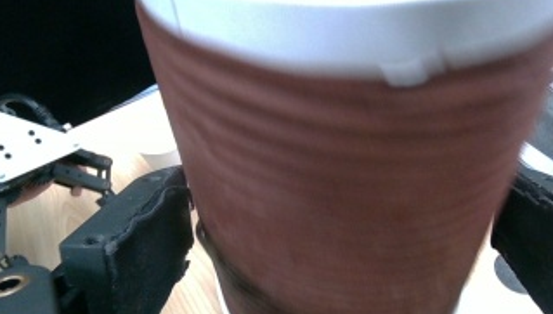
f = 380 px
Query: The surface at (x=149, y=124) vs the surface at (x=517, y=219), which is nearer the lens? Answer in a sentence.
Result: It looks like the surface at (x=517, y=219) is nearer.
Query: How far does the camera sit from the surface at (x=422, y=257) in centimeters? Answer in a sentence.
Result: The surface at (x=422, y=257) sits about 6.5 centimeters away.
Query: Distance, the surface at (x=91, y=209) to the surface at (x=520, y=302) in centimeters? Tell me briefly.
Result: ~51.7 centimeters
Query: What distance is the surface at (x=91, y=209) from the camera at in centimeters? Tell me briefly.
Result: Looks like 51.0 centimeters.
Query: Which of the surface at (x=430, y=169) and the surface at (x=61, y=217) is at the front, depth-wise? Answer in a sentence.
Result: The surface at (x=430, y=169) is closer to the camera.
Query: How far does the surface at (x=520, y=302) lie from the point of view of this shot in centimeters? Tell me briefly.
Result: Somewhere near 35.6 centimeters.
